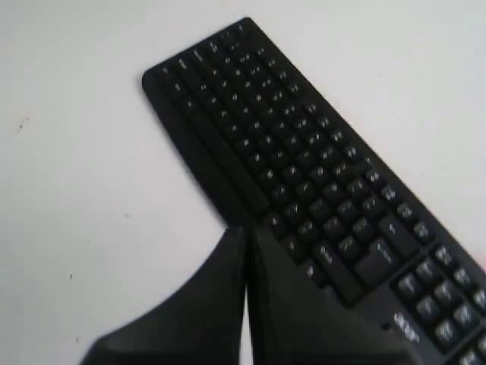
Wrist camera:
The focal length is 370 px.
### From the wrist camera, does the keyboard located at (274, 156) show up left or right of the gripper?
right

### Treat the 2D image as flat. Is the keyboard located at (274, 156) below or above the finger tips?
above

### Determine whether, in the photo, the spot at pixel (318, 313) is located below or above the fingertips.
below

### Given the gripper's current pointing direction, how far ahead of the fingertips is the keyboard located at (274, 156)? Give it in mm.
218 millimeters

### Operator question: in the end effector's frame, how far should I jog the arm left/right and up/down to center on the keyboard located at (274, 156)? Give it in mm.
right by 30 millimeters, down by 34 millimeters

